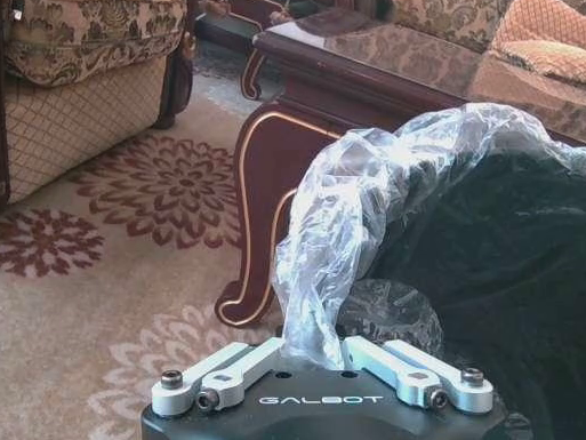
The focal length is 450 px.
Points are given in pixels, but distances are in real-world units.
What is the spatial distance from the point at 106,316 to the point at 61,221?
0.958ft

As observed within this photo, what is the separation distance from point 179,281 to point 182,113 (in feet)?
2.993

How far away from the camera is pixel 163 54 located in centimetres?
114.3

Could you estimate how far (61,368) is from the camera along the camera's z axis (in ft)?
2.145

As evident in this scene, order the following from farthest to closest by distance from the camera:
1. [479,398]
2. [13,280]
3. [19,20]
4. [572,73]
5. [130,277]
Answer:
[572,73], [130,277], [13,280], [19,20], [479,398]

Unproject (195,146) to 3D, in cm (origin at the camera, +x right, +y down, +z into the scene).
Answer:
(-31.0, -23.2, 143.0)

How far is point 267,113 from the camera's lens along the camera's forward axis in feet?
2.086

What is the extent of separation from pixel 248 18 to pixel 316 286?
187.9 centimetres

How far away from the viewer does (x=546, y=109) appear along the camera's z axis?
67.9 centimetres

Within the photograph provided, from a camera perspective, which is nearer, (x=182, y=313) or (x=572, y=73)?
(x=182, y=313)

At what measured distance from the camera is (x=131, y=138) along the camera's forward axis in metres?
1.342

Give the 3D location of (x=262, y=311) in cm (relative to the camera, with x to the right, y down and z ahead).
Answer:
(-5.6, 16.5, 80.6)

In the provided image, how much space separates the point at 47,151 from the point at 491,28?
198.7 cm

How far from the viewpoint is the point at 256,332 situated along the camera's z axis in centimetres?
83.8

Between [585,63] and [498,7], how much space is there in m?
0.610

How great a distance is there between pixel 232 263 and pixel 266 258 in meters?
0.256

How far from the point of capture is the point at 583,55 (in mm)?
1654

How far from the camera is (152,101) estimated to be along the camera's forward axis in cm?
129.3

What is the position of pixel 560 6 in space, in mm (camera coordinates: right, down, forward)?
(1166, -933, 1994)

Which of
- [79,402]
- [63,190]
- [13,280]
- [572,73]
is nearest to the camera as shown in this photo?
[79,402]

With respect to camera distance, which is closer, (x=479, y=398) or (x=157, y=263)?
(x=479, y=398)

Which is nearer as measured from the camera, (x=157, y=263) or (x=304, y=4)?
(x=157, y=263)

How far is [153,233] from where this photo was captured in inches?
39.13
